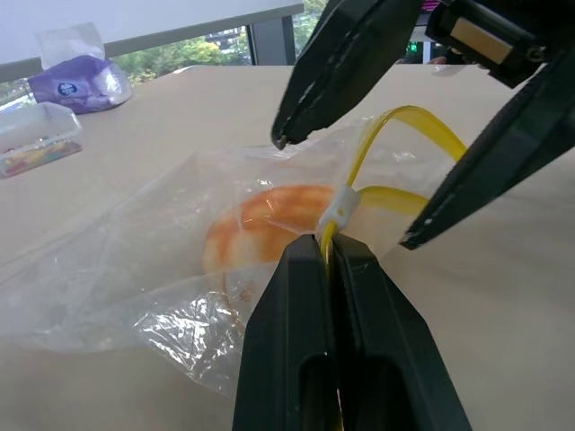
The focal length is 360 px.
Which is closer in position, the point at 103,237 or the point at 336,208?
the point at 336,208

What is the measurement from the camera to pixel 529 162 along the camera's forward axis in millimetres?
79

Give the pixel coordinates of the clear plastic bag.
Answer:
(136, 260)

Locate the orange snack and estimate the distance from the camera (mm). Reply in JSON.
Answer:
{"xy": [269, 221], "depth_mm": 157}

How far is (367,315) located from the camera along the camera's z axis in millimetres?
64

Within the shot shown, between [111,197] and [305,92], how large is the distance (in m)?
0.214

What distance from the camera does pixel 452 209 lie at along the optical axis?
84mm

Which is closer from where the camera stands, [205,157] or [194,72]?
[205,157]

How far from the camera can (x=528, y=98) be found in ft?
0.263

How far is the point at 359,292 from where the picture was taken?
0.068 metres

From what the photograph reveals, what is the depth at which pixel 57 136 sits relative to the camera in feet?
1.230

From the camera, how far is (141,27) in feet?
2.476

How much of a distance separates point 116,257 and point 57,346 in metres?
0.061

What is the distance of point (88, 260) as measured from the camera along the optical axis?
0.193 meters

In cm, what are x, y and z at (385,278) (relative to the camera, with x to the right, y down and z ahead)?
(2.0, 1.2, 7.2)

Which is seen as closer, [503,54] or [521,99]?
[521,99]

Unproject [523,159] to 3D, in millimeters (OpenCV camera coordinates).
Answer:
(53, -14, 79)

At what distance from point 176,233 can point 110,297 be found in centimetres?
5.6

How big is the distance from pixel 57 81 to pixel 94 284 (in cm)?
42.9
